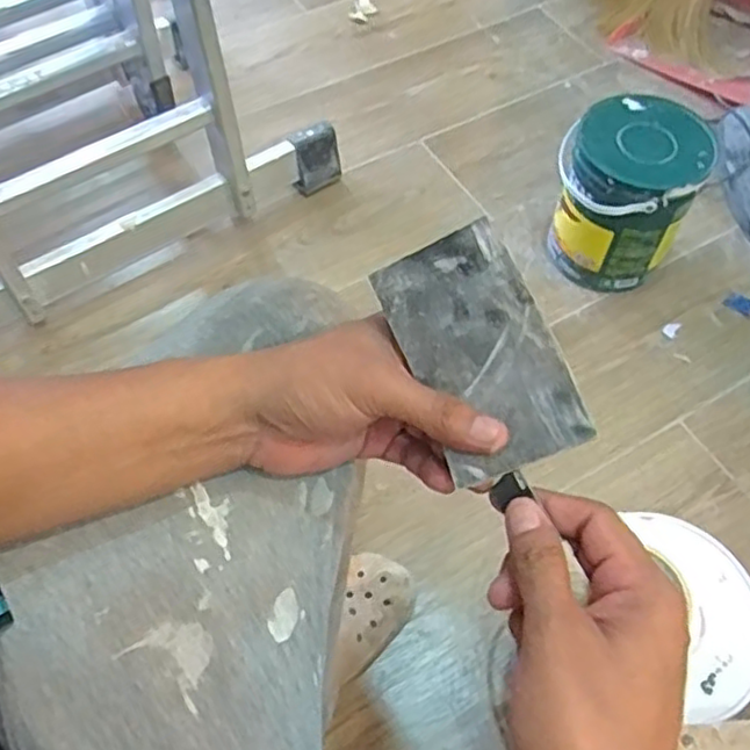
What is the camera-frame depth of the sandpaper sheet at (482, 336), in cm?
35.0
